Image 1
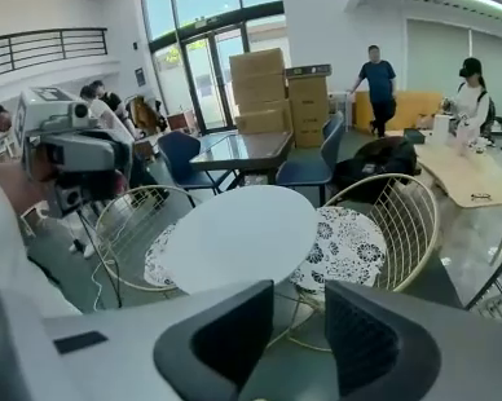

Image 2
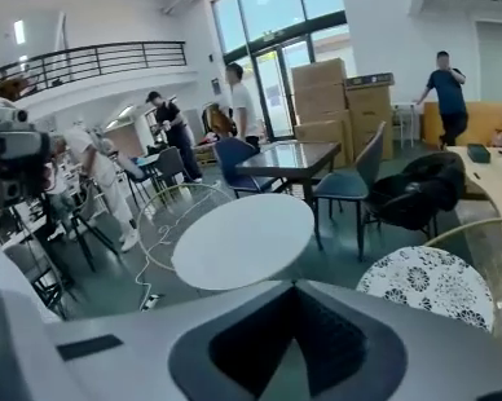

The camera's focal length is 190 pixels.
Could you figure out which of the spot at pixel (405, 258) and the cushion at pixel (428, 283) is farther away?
The spot at pixel (405, 258).
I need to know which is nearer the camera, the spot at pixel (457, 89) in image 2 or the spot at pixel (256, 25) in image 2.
The spot at pixel (457, 89) in image 2.
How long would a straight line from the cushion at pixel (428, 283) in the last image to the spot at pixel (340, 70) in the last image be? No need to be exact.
Roughly 271cm.
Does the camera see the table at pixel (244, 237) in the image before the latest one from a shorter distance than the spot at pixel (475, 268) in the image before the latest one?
Yep.
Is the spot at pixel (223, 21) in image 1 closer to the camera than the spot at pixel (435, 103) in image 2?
Nope.
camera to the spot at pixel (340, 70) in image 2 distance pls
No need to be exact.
Roughly 210cm.
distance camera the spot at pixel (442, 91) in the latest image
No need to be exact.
Roughly 178cm.
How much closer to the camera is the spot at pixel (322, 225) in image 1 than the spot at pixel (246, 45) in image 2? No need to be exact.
336cm.
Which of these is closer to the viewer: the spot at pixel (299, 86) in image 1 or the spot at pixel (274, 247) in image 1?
The spot at pixel (274, 247) in image 1.
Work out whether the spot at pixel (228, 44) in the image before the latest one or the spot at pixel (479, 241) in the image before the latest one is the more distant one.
The spot at pixel (228, 44) in the image before the latest one.
